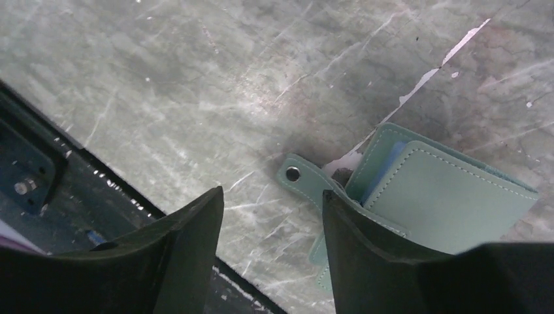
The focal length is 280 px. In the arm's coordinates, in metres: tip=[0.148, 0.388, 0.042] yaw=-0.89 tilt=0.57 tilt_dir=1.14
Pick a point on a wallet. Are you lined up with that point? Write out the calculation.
Wallet: pixel (443, 199)
Where the gripper would land: (284, 172)
Error right in the picture ≈ 0.083 m
Error up in the picture ≈ 0.004 m
Picture right, in the arm's axes = (cos(yaw), sin(yaw)) = (cos(-0.89), sin(-0.89)) = (0.629, -0.777)
Picture up, in the arm's axes = (-sin(yaw), cos(yaw)) = (0.777, 0.629)
Move = error right × picture right + error up × picture up = 0.083 × (0.629, -0.777) + 0.004 × (0.777, 0.629) = (0.055, -0.062) m
New position = tip + move = (0.148, 0.388) + (0.055, -0.062) = (0.203, 0.326) m
Length of the move = √(0.055² + (-0.062)²) = 0.083 m
Lined up (within 0.02 m)? 0.083 ≥ 0.02, so no
